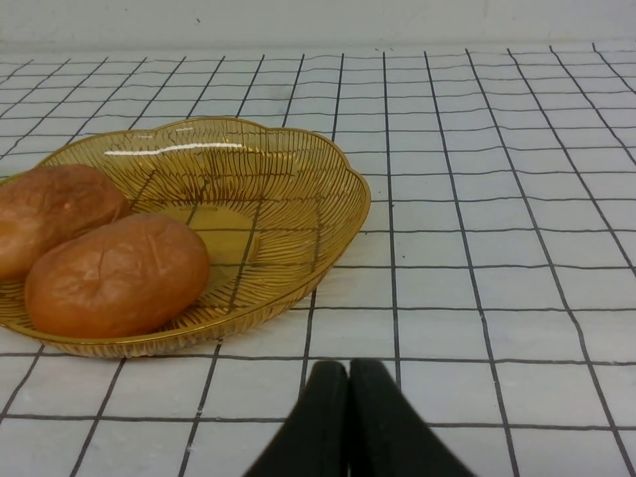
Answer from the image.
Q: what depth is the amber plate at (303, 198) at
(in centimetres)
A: Somewhere near 43.4 centimetres.
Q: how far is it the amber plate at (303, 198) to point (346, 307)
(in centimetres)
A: Around 11.3 centimetres, point to point.
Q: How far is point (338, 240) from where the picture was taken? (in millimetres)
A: Approximately 361 millimetres.
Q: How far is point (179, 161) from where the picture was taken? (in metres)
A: That's 0.464 metres.
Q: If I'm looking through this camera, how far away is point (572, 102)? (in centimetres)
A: Depth: 57.9 centimetres.
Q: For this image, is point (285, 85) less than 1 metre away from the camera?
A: yep
